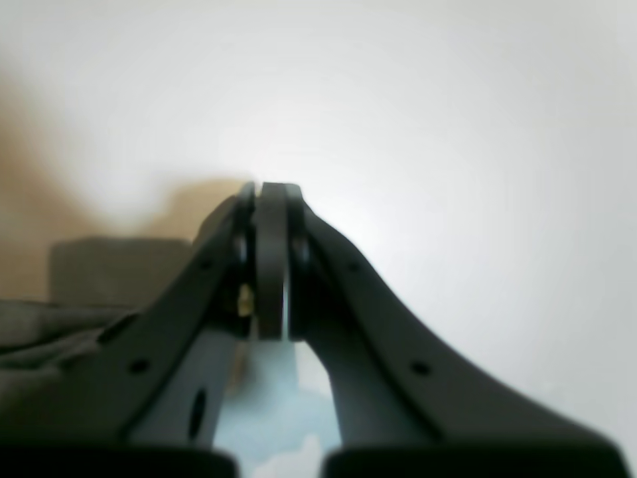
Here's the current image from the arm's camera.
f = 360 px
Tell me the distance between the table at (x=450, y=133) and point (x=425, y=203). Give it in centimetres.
They're about 2.9cm apart.
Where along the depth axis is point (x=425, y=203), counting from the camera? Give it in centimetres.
The camera is 14.7cm from point (x=425, y=203).
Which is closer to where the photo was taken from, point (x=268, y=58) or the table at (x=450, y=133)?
Point (x=268, y=58) is in front.
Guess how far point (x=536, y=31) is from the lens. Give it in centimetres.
It's roughly 15.4cm from the lens.
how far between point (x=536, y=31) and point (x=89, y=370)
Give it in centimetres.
About 18.8cm, straight-line.
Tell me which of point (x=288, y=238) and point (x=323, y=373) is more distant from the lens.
Point (x=323, y=373) is the farther one.
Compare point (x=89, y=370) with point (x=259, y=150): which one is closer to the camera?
Point (x=89, y=370).
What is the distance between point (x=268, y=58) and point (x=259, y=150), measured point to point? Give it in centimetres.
Around 3.1cm, point to point.
